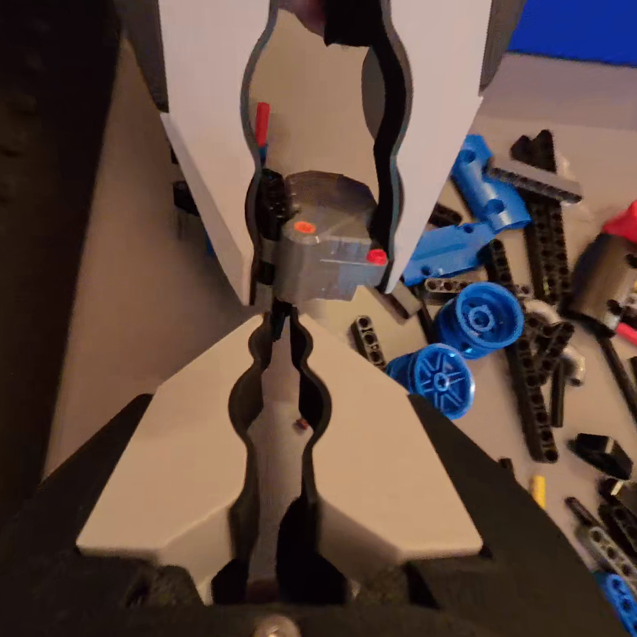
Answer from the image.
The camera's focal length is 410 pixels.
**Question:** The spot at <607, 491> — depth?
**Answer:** It's about 0.183 m away.

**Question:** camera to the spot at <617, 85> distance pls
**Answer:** 0.301 m from the camera.

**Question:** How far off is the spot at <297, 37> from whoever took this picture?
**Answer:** Close to 0.253 m.

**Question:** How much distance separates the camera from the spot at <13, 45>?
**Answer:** The depth is 0.184 m.

